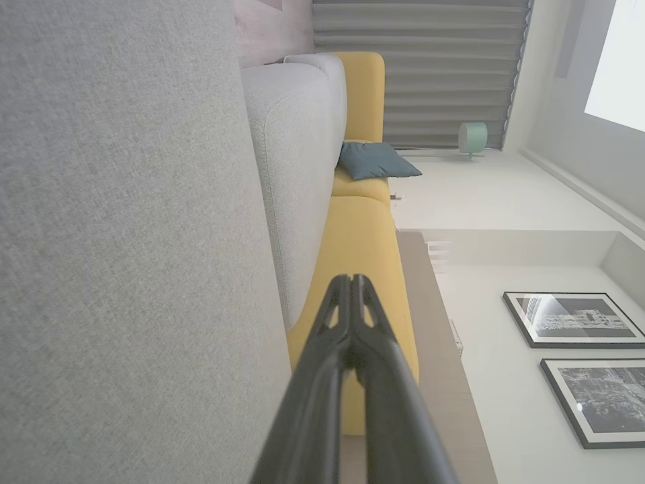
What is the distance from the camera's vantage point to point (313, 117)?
3.104 ft

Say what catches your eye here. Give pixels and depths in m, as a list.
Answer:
- blue pillow (375, 161): 1.974 m

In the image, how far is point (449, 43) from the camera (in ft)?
10.504

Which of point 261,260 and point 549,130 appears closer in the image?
point 261,260

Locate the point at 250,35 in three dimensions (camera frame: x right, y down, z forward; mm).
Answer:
(-312, -904, 1487)

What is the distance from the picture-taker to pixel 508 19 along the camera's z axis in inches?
119.54

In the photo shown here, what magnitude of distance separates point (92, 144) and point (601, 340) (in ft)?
6.701

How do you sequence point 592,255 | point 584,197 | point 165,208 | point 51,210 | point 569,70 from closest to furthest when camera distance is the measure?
point 51,210 → point 165,208 → point 592,255 → point 584,197 → point 569,70

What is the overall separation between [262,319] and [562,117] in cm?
369.5

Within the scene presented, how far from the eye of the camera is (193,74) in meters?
0.260

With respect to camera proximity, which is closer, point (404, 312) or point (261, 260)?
point (261, 260)

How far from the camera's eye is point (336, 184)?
6.105 feet

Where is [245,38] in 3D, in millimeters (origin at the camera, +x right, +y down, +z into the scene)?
(-323, -860, 1434)

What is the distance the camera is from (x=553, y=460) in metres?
1.046

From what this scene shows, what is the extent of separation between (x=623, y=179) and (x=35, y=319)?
10.252 ft

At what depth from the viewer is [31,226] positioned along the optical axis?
13.6cm

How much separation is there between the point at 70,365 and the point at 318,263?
103.5 cm

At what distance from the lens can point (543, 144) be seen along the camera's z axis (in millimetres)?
3241
